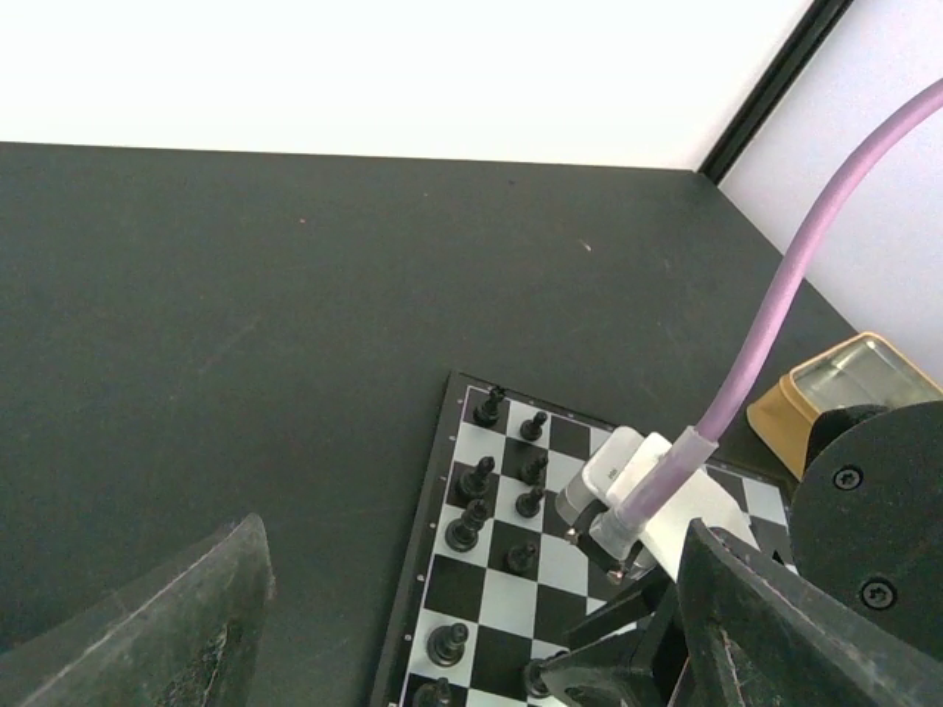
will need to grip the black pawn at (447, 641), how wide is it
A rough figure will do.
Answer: 2 cm
